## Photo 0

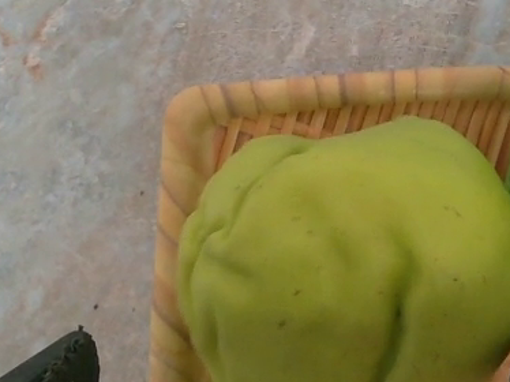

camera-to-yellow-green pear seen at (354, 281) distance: 7.5cm
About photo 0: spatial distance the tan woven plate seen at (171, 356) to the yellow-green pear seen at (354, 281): 6.7cm
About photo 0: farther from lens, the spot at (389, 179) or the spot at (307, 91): The spot at (307, 91)
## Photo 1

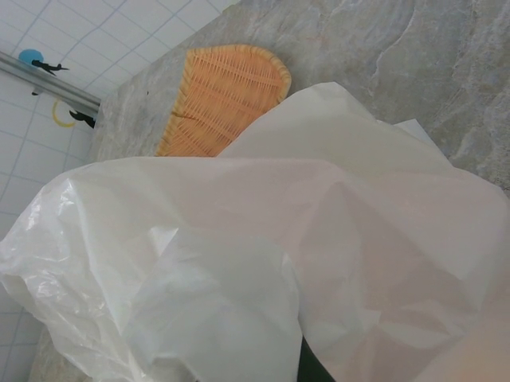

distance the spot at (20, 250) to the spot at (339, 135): 21.4cm
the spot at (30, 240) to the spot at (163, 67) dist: 53.3cm
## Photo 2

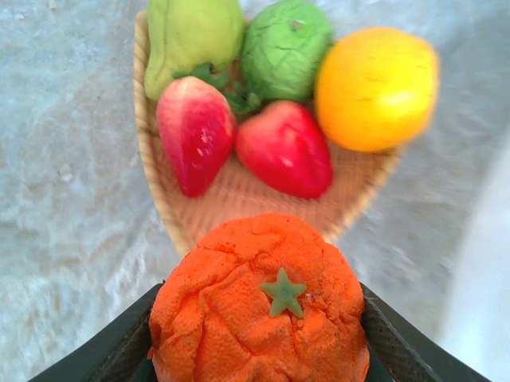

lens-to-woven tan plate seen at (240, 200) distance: 23.0cm
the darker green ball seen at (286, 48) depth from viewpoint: 20.0cm
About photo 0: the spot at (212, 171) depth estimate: 13.9cm
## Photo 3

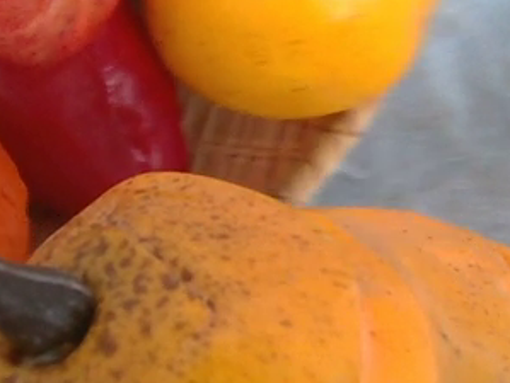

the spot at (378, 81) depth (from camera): 17.2cm
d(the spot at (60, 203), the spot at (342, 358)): 13.1cm
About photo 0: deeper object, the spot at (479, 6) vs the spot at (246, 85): The spot at (479, 6)
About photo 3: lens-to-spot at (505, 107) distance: 25.3cm
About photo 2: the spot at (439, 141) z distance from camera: 26.7cm
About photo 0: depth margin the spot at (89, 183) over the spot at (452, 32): 2.8cm
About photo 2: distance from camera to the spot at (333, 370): 6.5cm
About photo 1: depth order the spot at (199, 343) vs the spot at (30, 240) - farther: The spot at (30, 240)
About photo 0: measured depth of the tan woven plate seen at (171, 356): 12.7cm
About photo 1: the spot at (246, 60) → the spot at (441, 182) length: 28.2cm
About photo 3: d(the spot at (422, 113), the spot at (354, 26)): 9.9cm
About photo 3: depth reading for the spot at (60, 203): 17.9cm
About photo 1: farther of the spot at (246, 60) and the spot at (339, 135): The spot at (246, 60)
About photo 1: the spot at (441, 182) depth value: 21.7cm
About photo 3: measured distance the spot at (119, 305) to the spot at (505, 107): 22.4cm
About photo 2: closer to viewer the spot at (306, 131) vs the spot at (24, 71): The spot at (306, 131)
